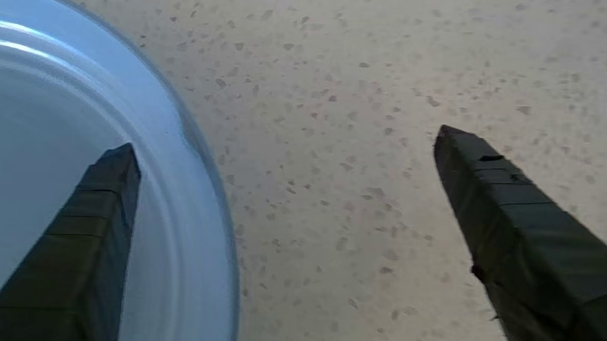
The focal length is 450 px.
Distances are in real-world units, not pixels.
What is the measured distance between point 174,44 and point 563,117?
14.0 cm

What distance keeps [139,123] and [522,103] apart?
133 millimetres

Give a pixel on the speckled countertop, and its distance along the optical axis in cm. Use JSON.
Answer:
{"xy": [366, 54], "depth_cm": 16.2}

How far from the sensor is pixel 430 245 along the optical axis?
5.91 inches

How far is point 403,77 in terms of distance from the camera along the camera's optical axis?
16.2 centimetres

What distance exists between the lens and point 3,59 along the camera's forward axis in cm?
14.4

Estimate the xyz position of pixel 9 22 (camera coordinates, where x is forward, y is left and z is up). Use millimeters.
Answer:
(143, 101, 51)

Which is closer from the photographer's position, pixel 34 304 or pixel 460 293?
pixel 34 304

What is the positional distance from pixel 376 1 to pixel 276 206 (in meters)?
0.085

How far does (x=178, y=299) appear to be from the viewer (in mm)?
134

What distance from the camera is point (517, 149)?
6.40 inches

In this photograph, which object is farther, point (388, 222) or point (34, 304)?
point (388, 222)

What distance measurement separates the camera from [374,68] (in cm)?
16.2

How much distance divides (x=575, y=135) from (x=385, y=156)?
0.069 m

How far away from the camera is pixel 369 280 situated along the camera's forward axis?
0.144 meters

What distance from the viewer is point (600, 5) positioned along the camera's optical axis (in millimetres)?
181

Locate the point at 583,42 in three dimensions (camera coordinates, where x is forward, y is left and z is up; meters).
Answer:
(0.176, -0.103, 0.047)
